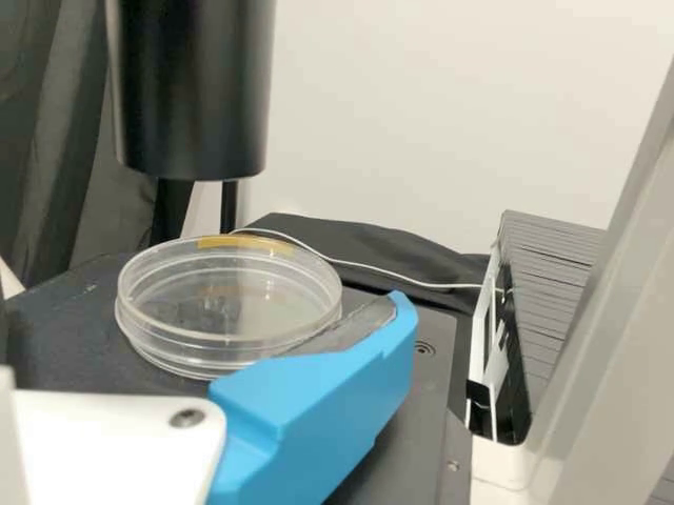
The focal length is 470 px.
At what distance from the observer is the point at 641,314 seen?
0.114 m

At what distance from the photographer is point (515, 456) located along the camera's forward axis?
0.169 m

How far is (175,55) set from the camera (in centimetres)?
12.4

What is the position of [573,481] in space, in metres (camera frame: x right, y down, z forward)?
(0.067, 0.065, 0.135)

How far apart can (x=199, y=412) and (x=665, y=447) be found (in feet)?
0.398

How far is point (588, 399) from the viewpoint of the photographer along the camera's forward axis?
129 millimetres

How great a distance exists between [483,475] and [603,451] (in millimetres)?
44

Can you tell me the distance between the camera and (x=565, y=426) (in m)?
0.140

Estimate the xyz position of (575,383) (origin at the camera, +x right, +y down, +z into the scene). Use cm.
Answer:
(7.0, 3.9, 14.0)

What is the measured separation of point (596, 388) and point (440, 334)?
0.274ft

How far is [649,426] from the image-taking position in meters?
0.122

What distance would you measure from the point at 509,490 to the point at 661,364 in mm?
68

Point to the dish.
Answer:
(230, 305)

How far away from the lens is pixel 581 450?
0.131m

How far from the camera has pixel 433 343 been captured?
0.650 ft
